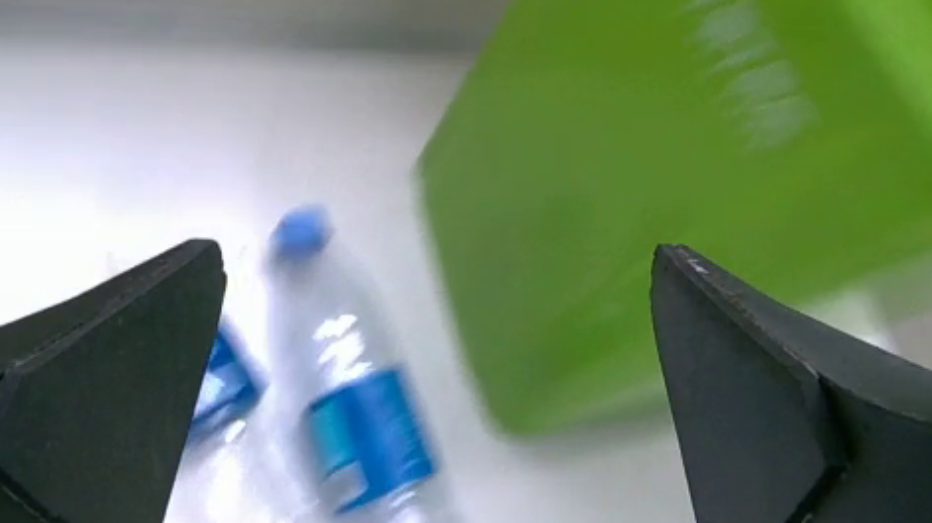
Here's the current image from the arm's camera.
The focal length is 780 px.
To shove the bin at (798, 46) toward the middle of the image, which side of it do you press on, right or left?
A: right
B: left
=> A
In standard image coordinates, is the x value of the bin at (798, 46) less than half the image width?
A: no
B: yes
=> A
